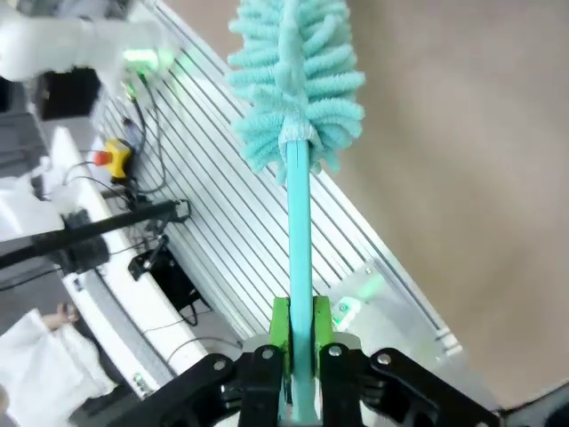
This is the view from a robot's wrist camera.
What distance is there between the point at x=212, y=246 and the point at x=309, y=147?
Options: 960 millimetres | 599 millimetres

599 millimetres

Say the depth of the point at x=309, y=147.
Options: 86 millimetres | 138 millimetres

138 millimetres

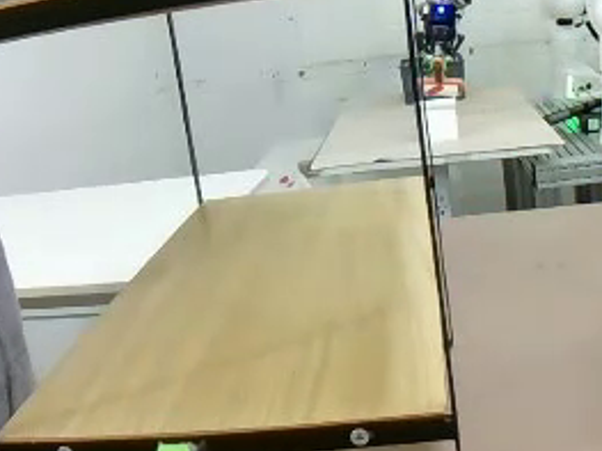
What distance is there between the point at x=191, y=81 and the point at x=211, y=214?
Options: 1462 millimetres | 13032 millimetres | 3032 millimetres | 6286 millimetres

3032 millimetres

Say the depth of the point at x=81, y=177.
Options: 1695 millimetres | 1082 millimetres | 2654 millimetres | 4158 millimetres

2654 millimetres

